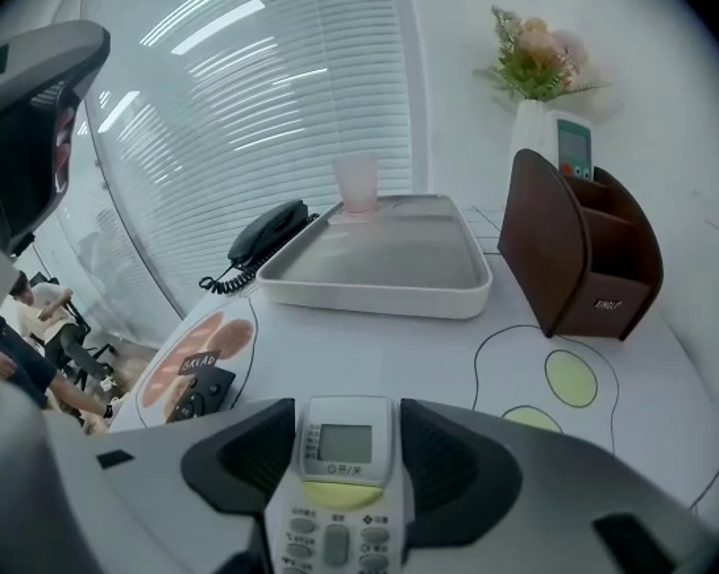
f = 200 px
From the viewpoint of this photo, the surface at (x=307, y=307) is 18 centimeters away.
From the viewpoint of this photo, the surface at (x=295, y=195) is 46 centimeters away.
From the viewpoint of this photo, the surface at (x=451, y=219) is 29 centimeters away.
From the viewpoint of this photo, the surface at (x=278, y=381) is 13 centimeters away.
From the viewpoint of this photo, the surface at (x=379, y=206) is 37 centimeters away.
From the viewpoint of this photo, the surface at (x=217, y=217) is 50 centimeters away.
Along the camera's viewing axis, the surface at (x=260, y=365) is 14 centimeters out.
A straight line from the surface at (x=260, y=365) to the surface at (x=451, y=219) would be 31 centimeters long.
